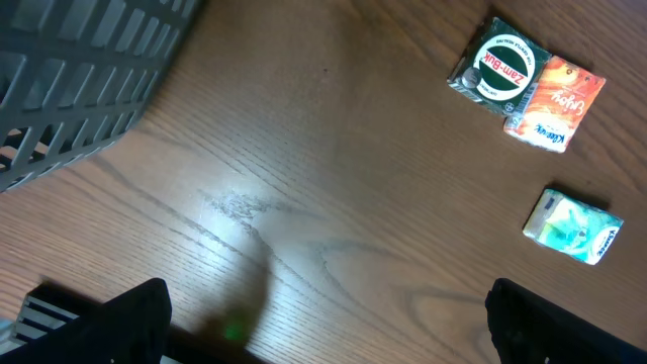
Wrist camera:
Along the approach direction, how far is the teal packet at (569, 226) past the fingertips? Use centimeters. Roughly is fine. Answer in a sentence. The axial distance from the jaws to the teal packet at (569, 226) is 20 centimeters.
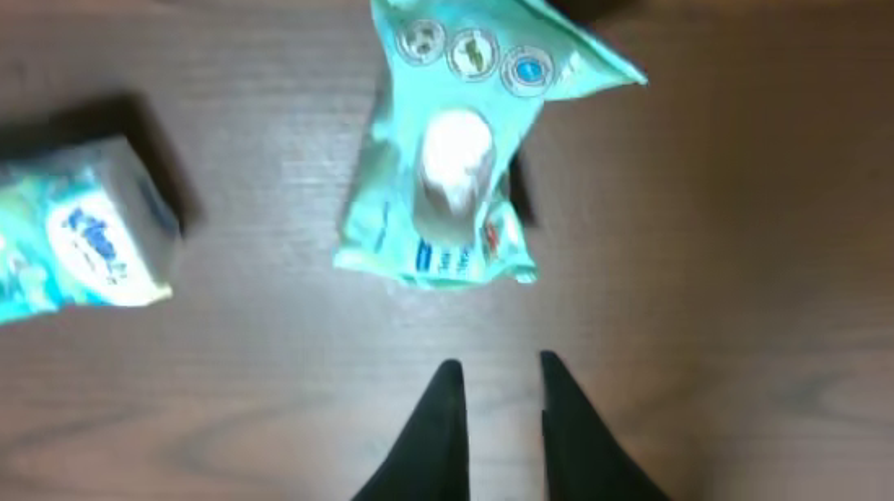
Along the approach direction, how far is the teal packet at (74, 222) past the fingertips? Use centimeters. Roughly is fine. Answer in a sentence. The axial distance from the jaws to the teal packet at (74, 222) is 7 centimeters.
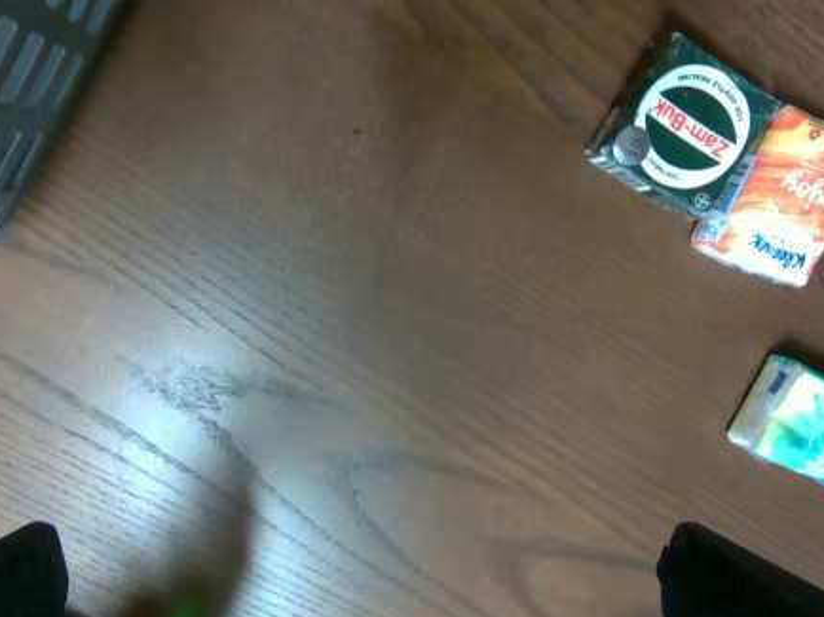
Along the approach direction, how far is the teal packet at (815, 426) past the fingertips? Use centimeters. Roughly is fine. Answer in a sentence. The axial distance from the jaws to the teal packet at (815, 426) is 20 centimeters.
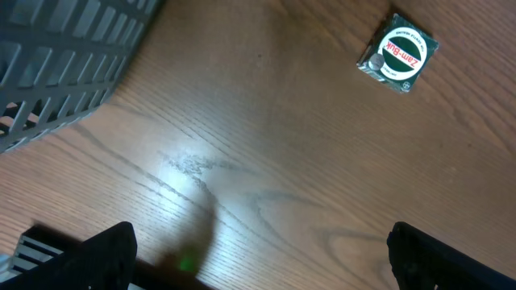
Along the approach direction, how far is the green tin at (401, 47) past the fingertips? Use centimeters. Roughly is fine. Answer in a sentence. The axial distance from the jaws to the green tin at (401, 47) is 23 centimeters.
